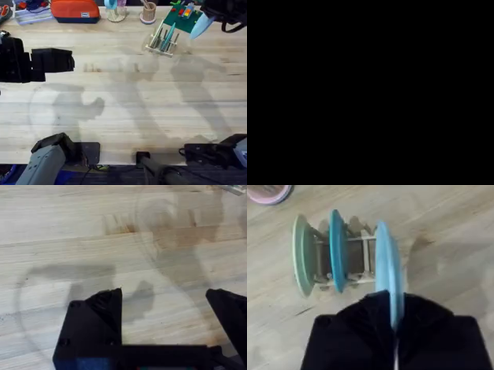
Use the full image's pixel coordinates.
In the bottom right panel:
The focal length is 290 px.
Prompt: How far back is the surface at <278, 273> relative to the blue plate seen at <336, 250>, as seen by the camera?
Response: 137 millimetres.

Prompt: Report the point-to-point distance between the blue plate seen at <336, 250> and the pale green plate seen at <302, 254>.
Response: 46 millimetres.

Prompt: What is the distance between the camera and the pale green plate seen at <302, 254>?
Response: 367 millimetres.

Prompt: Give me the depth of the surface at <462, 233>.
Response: 438 millimetres.

